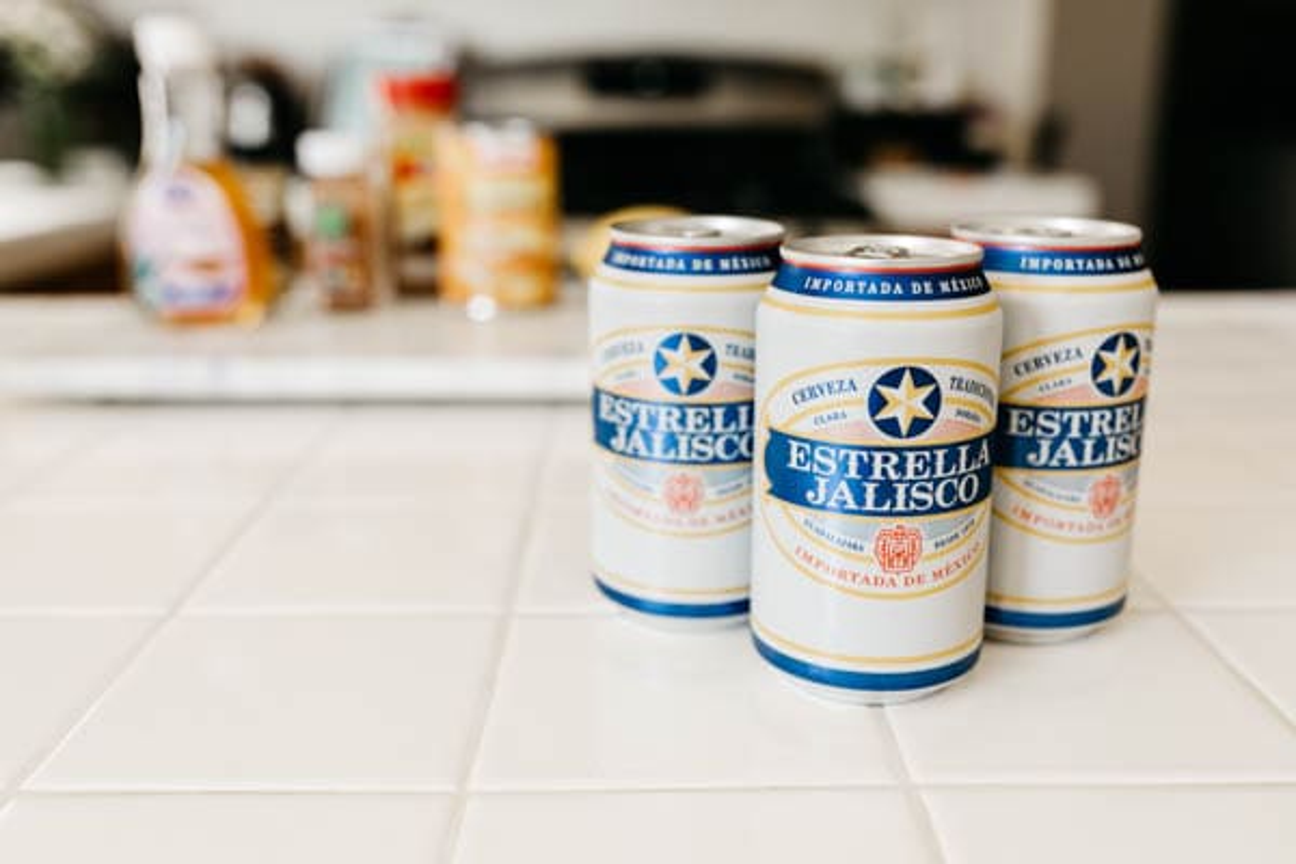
(1) Which is the closer of the two, point column 195, row 668 or the spice jar?
Solution: point column 195, row 668
(2) I want to know how far the can lid at pixel column 882, row 251 is from the camera. Measure in cm. Leave out the unit.
Solution: 55.8
(3) How far back from the lens is the aluminum can at pixel column 873, row 465? Measure in cm. Leave out the unit.
Solution: 53.8
(4) What's the camera depth reading for point column 392, row 662? Measure in cm. Leave out the unit.
Solution: 60.7
(5) For this image, determine the depth of point column 646, row 657. Measure in cm. Leave out the unit.
Solution: 60.8
